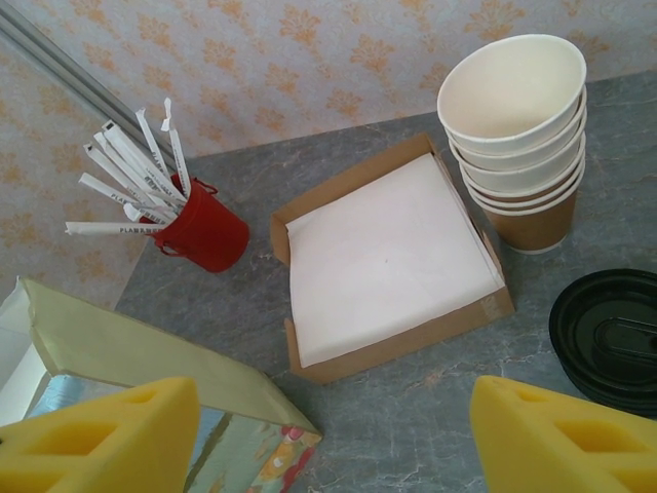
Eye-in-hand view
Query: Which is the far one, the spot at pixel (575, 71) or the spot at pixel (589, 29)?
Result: The spot at pixel (589, 29).
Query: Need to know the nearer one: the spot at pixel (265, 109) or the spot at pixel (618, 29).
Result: The spot at pixel (618, 29).
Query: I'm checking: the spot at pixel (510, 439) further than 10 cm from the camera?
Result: No.
